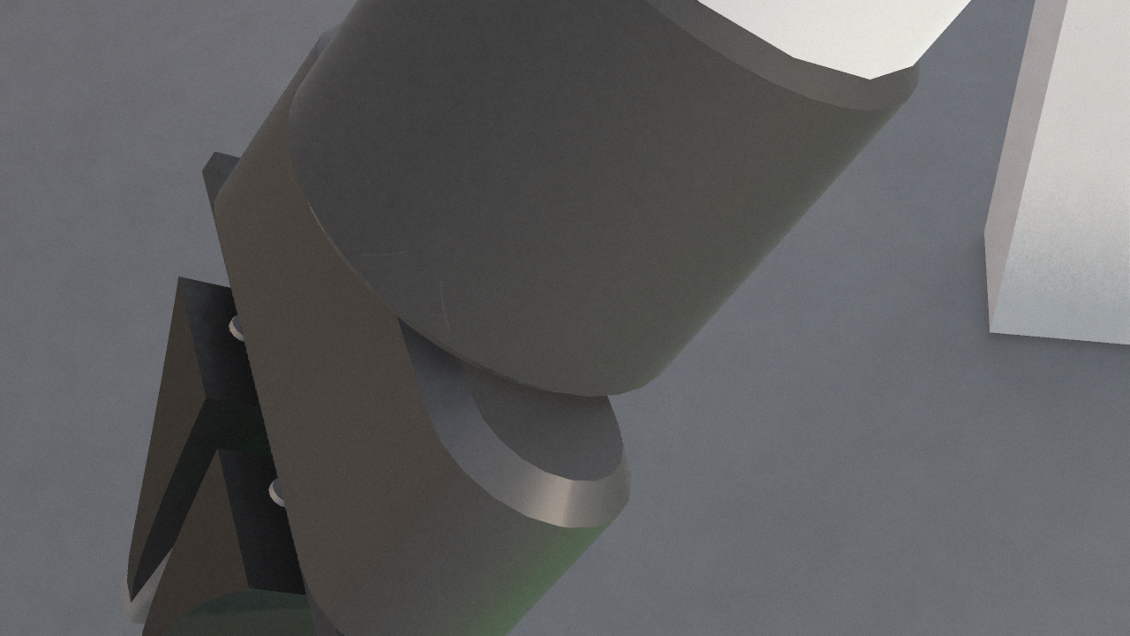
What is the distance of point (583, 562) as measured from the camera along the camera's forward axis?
72.91 inches

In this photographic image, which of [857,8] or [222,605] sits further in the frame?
[222,605]

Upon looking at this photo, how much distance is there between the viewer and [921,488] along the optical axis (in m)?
1.92

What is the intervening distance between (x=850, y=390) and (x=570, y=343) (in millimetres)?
1768

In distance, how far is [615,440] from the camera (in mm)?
281

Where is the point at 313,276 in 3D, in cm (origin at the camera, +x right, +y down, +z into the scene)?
(-3.8, -0.6, 30.0)

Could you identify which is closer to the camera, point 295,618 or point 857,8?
point 857,8

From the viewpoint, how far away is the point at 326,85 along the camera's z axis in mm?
273

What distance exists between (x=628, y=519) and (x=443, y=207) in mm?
1645

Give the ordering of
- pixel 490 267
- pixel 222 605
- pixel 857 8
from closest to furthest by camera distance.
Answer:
pixel 857 8 → pixel 490 267 → pixel 222 605

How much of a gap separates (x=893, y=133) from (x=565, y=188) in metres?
2.09

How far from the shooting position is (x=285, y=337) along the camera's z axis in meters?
0.30

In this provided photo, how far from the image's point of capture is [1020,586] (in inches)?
72.40

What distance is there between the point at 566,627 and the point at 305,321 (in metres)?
1.52

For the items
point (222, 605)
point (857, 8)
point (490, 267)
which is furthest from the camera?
point (222, 605)

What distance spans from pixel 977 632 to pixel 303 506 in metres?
1.59

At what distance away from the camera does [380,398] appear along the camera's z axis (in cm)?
27.9

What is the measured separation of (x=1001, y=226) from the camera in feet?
6.73

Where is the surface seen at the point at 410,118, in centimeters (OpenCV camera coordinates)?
(-2.0, -2.6, 25.8)

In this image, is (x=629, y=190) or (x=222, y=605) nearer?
(x=629, y=190)

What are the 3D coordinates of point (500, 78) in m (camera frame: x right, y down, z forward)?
(-0.008, -0.030, 0.248)

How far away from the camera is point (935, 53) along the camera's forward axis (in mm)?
2410

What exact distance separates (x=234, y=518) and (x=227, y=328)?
0.04m
